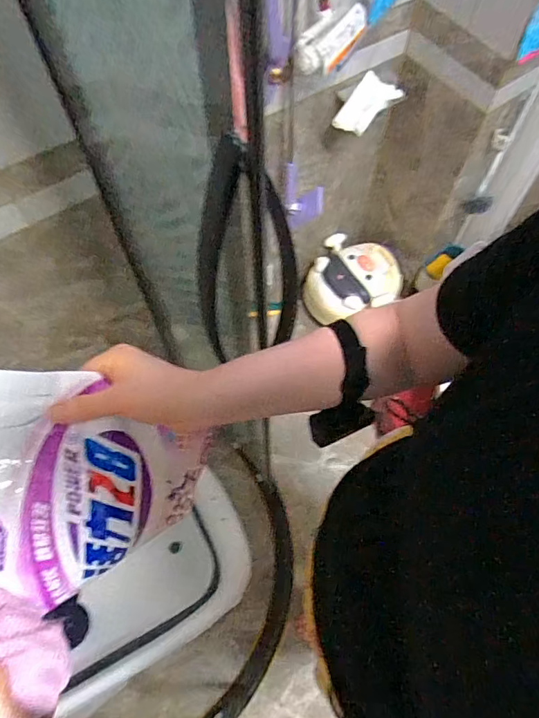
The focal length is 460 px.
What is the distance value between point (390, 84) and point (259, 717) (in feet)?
5.516

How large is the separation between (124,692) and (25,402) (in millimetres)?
1227

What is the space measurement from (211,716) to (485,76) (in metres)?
1.721

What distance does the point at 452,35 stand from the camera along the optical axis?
1137 millimetres

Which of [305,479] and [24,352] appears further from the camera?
[305,479]

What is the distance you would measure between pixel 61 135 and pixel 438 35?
0.911 meters

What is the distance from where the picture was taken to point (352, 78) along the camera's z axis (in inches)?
44.45

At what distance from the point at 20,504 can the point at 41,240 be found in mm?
757

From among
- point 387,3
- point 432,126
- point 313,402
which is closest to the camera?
point 313,402

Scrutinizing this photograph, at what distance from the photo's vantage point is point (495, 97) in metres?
1.088

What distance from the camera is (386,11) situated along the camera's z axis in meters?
0.973

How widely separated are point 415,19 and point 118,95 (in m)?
0.825

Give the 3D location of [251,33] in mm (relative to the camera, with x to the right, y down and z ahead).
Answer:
(-28, -592, 883)

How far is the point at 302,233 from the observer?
1633mm

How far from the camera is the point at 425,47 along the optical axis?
43.96 inches

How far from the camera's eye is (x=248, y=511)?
1.348 meters

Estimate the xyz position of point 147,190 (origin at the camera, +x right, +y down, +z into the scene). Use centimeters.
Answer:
(-19.4, -27.0, 77.8)

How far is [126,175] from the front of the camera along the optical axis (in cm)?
76.0

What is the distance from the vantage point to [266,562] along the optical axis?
1.315 m

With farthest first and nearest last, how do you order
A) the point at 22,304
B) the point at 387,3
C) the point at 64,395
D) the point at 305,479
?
the point at 305,479, the point at 22,304, the point at 387,3, the point at 64,395

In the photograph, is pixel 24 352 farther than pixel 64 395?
Yes

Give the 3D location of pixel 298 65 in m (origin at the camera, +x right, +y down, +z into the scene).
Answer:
(0.063, -0.576, 0.940)

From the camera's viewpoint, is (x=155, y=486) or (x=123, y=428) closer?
(x=123, y=428)
